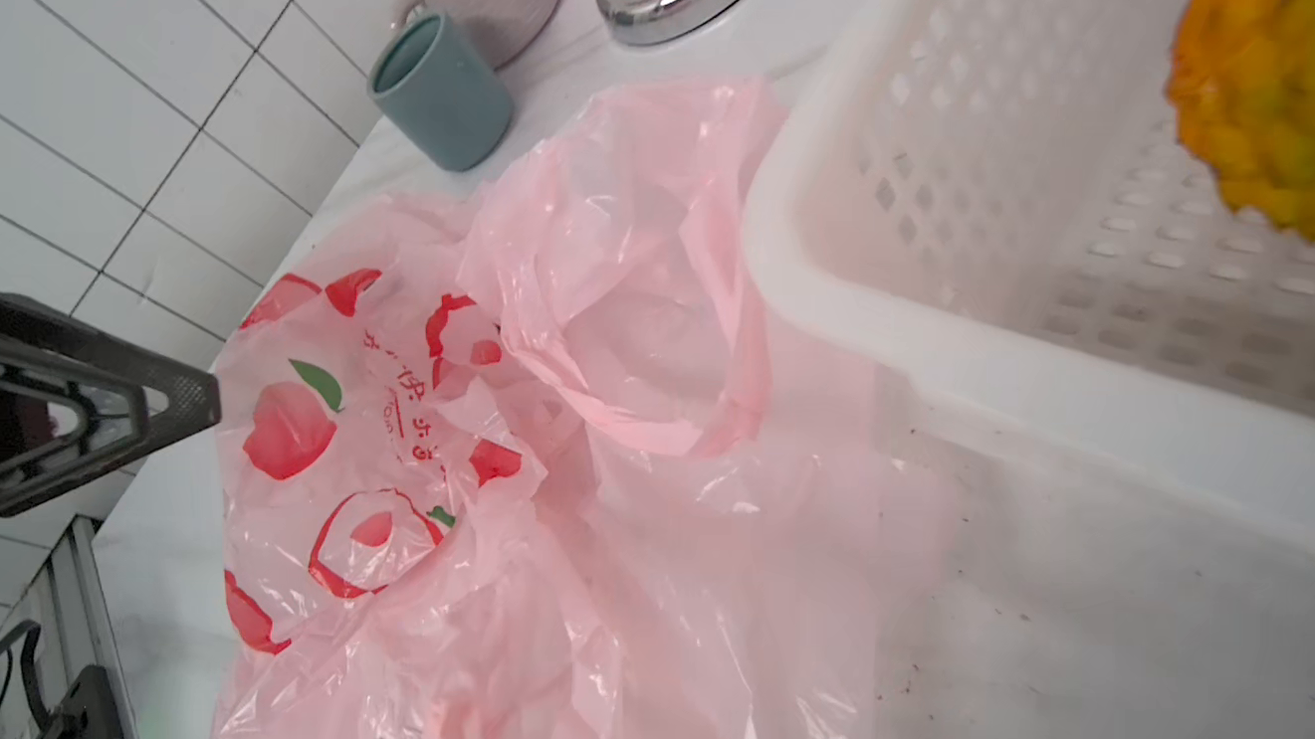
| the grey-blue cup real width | 70mm |
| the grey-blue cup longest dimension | 99mm |
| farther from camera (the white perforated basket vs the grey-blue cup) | the grey-blue cup |
